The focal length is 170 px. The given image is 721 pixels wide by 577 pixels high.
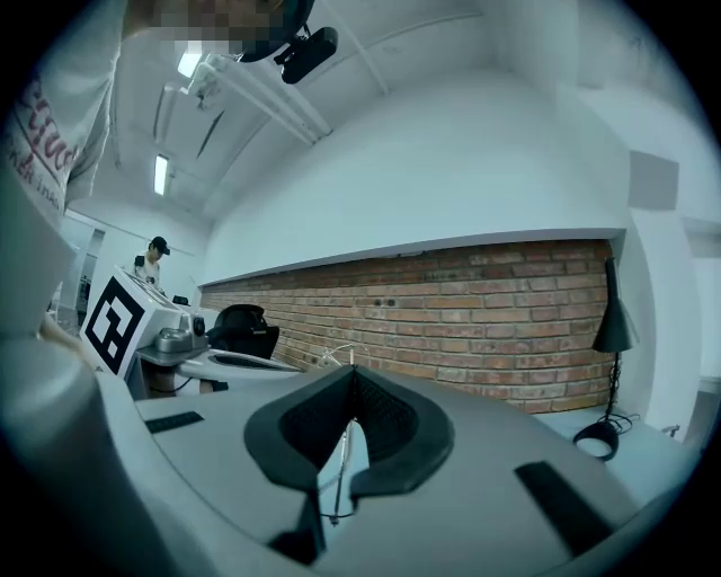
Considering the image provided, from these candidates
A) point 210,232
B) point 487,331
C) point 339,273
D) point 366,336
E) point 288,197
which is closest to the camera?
point 487,331

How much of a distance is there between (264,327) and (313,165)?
4.372ft

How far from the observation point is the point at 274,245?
1246 mm

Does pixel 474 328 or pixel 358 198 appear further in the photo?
pixel 358 198

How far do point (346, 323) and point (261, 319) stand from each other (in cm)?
45.3

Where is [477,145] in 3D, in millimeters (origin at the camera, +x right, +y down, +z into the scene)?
(549, -663, 581)

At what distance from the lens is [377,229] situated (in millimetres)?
766

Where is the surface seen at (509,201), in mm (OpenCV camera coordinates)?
(560, -319, 485)

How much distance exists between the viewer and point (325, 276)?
105.5 centimetres

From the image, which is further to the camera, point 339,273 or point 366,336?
point 339,273

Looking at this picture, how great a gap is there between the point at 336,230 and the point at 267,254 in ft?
2.382

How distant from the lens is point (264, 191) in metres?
1.742

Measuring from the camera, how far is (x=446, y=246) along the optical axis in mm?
657

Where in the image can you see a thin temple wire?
[344,454]

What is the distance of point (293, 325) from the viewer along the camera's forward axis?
3.665ft

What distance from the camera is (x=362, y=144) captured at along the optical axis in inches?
39.40

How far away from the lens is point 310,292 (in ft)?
3.590

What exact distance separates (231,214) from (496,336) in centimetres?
360.0
